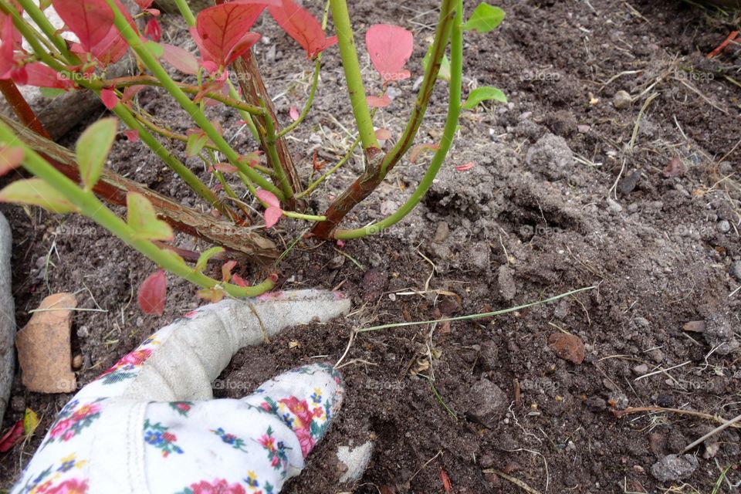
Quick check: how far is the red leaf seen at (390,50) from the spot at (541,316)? approx. 28.9 centimetres
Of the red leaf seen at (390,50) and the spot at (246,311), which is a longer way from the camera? the spot at (246,311)
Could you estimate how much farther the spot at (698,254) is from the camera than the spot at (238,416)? approx. 15.2 centimetres
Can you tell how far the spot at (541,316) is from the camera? approx. 54.1 centimetres
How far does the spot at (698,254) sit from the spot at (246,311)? approx. 43.9 centimetres
